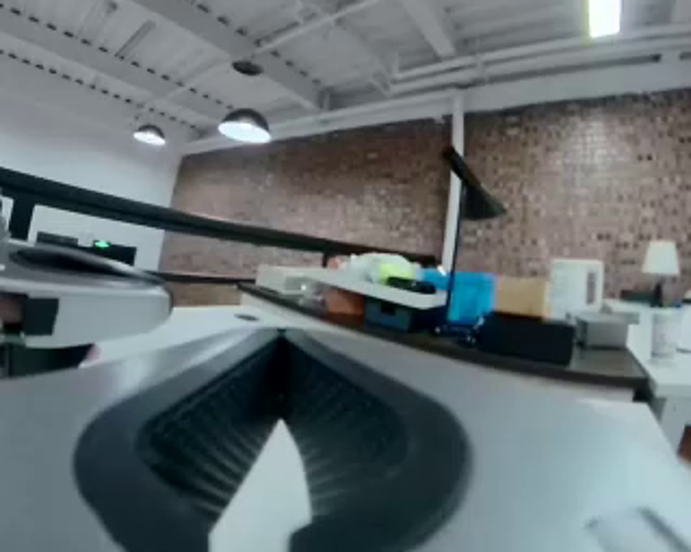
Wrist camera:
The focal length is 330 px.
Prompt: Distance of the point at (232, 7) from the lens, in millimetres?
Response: 2175 millimetres.

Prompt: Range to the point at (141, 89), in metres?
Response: 3.470 metres.

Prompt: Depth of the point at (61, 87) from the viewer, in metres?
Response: 3.329 metres.

